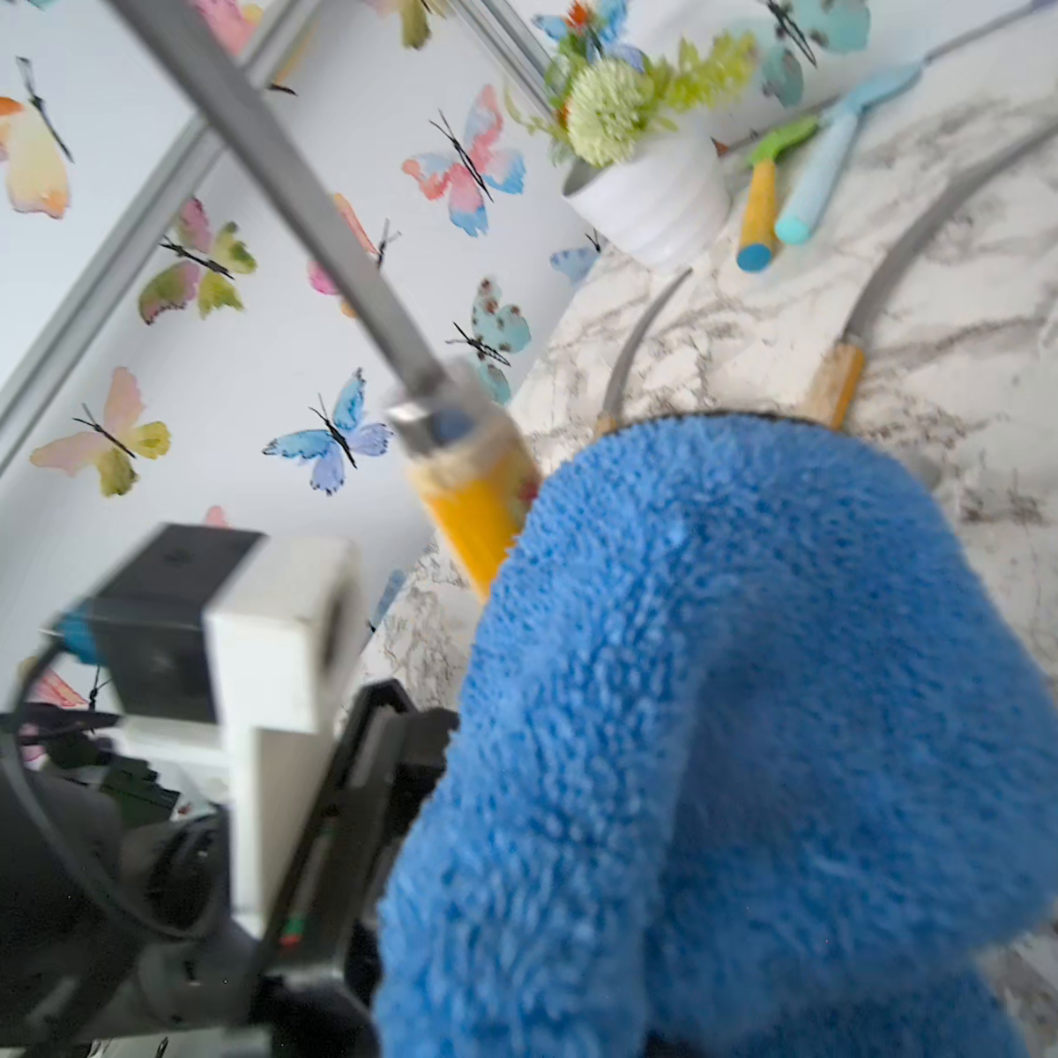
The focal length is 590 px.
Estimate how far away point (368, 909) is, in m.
0.134
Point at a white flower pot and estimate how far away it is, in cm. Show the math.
Pixel: (655, 200)
Opposite edges: (592, 226), (725, 184)
Apparent size = sqrt((725 - 592)^2 + (226 - 184)^2) = 139 px
Physical size ≈ 12.0 cm
Depth = focal length * physical size / apparent size = 590 * 12.0 / 139 = 50.9 cm
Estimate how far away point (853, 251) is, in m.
0.393
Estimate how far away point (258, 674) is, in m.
0.112
